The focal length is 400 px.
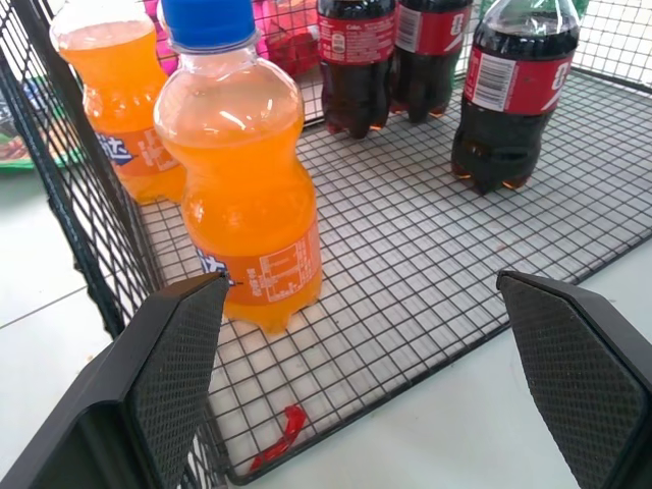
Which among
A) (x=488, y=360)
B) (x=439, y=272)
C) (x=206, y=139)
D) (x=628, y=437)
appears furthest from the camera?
(x=439, y=272)

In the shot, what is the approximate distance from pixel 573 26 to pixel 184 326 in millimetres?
268

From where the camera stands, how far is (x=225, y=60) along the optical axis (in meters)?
0.133

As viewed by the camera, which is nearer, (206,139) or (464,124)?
(206,139)

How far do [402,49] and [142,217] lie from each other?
25.0 centimetres

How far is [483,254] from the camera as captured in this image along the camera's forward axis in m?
0.260

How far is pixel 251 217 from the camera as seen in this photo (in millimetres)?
166

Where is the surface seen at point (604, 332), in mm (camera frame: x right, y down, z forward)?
(47, 14, 67)

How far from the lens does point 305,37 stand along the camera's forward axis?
428mm

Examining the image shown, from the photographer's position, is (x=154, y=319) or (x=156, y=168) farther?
(x=156, y=168)

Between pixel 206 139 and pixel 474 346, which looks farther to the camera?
pixel 474 346

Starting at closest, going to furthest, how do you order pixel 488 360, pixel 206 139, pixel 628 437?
pixel 628 437 → pixel 206 139 → pixel 488 360

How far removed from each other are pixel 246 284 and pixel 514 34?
0.676 ft

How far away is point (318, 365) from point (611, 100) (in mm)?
412

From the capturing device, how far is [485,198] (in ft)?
0.990

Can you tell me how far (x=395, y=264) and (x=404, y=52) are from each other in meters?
0.193

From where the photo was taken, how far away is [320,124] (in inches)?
15.48

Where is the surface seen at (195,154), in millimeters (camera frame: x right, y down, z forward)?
(-47, -33, 143)

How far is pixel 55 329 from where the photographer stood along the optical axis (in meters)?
0.232

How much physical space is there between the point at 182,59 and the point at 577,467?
0.153m

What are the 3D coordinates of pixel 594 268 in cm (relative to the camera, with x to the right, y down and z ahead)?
(16.4, 1.3, 24.4)

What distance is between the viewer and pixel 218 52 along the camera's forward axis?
129mm

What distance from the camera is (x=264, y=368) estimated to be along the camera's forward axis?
21.1 centimetres
